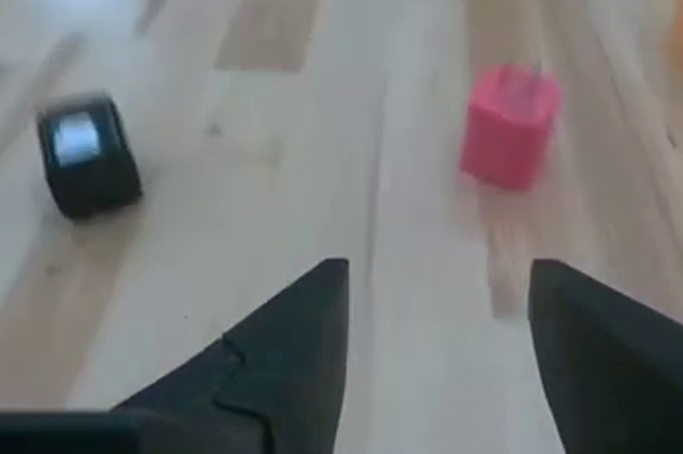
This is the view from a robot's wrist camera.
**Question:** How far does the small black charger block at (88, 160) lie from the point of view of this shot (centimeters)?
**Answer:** The camera is 24.4 centimeters from the small black charger block at (88, 160).

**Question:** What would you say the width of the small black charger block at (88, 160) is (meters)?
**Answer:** Probably around 0.030 meters.

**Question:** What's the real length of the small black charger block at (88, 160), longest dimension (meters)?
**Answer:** 0.048 meters or so.

